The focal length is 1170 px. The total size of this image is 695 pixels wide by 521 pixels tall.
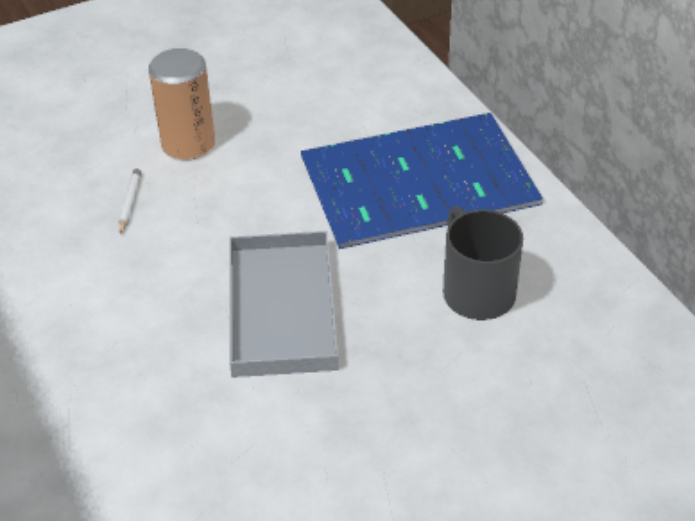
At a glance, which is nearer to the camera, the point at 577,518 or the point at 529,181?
the point at 577,518

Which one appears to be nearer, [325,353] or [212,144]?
[325,353]

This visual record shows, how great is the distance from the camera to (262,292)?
1.252 meters

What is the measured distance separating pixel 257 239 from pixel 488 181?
281 mm

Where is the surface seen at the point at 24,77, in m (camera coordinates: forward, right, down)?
(1.530, -0.423, -0.239)

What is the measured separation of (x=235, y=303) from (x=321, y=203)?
180 mm

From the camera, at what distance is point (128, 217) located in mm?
1330

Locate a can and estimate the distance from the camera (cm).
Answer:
(181, 102), 134.3 cm

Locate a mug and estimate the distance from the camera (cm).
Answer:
(480, 280), 118.0 cm

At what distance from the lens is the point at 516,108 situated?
1936mm

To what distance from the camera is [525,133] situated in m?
1.939

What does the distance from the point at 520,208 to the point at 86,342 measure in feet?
1.659

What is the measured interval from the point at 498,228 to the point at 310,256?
211 millimetres

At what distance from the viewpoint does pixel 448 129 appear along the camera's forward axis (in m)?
1.427

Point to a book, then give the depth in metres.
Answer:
(418,179), 1.364 metres

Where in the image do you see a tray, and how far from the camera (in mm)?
(282, 305), 1239 mm

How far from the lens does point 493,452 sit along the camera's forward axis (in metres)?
1.108

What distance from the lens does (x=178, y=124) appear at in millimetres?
1365

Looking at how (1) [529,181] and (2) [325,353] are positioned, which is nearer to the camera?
(2) [325,353]

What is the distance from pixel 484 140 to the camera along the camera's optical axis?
1.412 metres

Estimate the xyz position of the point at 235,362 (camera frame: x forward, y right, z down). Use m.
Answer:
(1.160, -0.111, 0.101)
